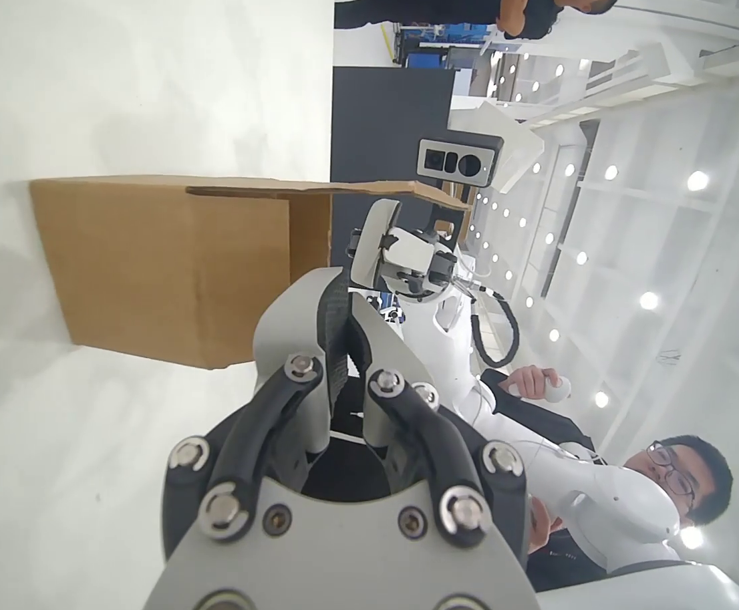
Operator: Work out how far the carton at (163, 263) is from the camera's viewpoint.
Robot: 122mm
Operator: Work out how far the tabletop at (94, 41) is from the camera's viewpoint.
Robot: 133mm
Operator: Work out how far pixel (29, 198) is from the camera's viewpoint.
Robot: 119mm
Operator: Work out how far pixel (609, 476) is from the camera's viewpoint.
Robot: 463mm
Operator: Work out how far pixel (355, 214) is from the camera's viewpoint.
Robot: 1133mm
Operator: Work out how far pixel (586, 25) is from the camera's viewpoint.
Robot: 5912mm
